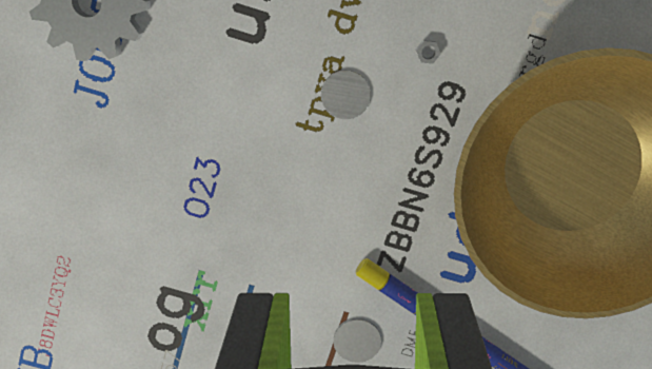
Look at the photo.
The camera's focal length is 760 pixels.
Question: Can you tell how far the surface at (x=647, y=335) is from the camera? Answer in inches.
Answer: 15.1

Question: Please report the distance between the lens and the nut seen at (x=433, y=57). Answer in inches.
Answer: 13.4

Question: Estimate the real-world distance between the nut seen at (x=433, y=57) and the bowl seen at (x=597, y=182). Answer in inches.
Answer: 3.9

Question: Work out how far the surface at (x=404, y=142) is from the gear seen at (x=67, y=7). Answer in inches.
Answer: 6.4

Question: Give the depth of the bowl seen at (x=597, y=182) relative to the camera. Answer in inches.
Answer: 14.0

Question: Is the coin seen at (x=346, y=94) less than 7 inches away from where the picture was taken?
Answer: no

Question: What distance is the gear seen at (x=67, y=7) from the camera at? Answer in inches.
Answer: 13.2

